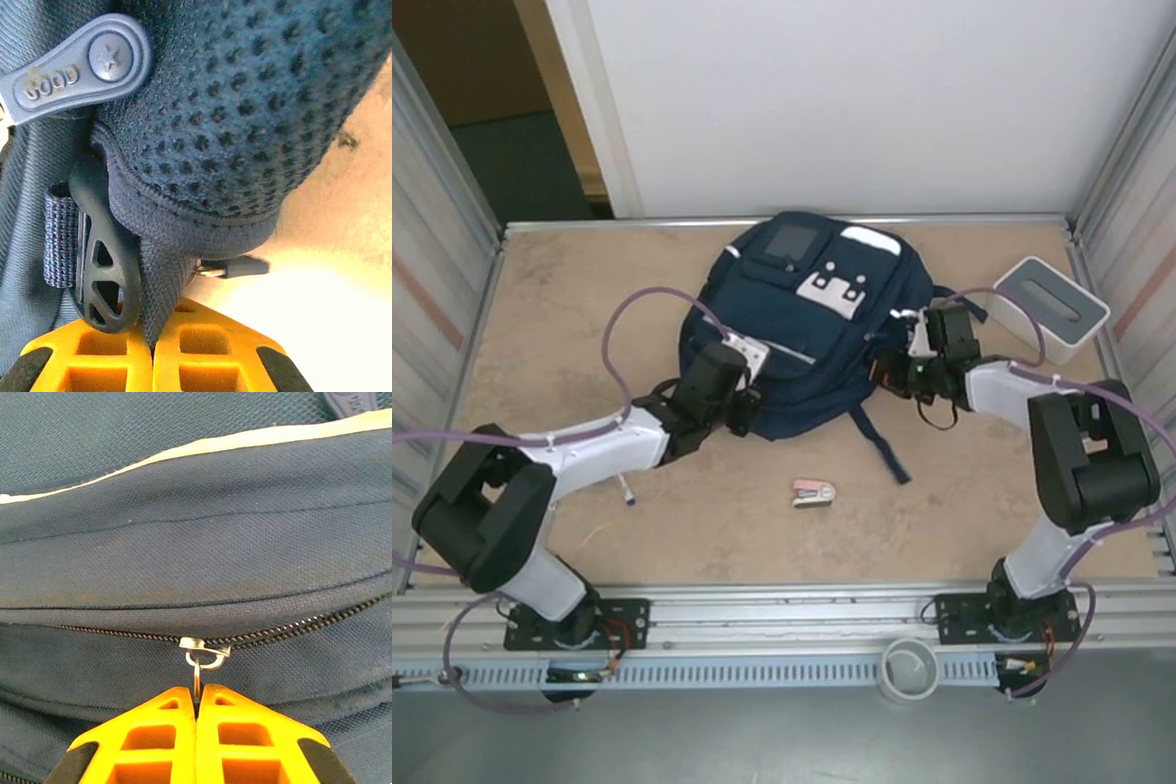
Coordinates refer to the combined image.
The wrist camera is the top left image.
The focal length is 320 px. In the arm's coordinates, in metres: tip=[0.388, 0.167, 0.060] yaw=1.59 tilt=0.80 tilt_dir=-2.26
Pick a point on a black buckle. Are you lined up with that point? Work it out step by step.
Black buckle: at (102, 277)
Spot straight below the gripper: (222, 287)
Offset right in the picture ≈ 0.007 m (measured parallel to the ground, though from here the point appears left of the landing spot)
Offset up in the picture ≈ 0.017 m
Picture right, in the arm's axes = (cos(yaw), sin(yaw)) = (cos(1.59), sin(1.59)) = (-0.019, 1.000)
Picture up, in the arm's axes = (-sin(yaw), cos(yaw)) = (-1.000, -0.019)
Move = offset right × picture right + offset up × picture up = 0.007 × (-0.019, 1.000) + 0.017 × (-1.000, -0.019) = (-0.017, 0.007) m
Goal = tip + move = (0.388, 0.167) + (-0.017, 0.007) = (0.371, 0.174) m
Distance to move = √((-0.017)² + 0.007²) = 0.018 m
Lined up (within 0.02 m)? 0.018 < 0.02, so yes
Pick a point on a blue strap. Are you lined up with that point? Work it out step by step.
Blue strap: at (154, 286)
Spot straight below the gripper: (222, 287)
Offset right in the picture ≈ 0.017 m (measured parallel to the ground, though from here the point appears left of the landing spot)
Offset up in the picture ≈ 0.017 m
Picture right, in the arm's axes = (cos(yaw), sin(yaw)) = (cos(1.59), sin(1.59)) = (-0.019, 1.000)
Picture up, in the arm's axes = (-sin(yaw), cos(yaw)) = (-1.000, -0.019)
Move = offset right × picture right + offset up × picture up = 0.017 × (-0.019, 1.000) + 0.017 × (-1.000, -0.019) = (-0.017, 0.017) m
Goal = tip + move = (0.388, 0.167) + (-0.017, 0.017) = (0.371, 0.184) m
Distance to move = √((-0.017)² + 0.017²) = 0.024 m
Lined up (within 0.02 m)? 0.024 ≥ 0.02, so no
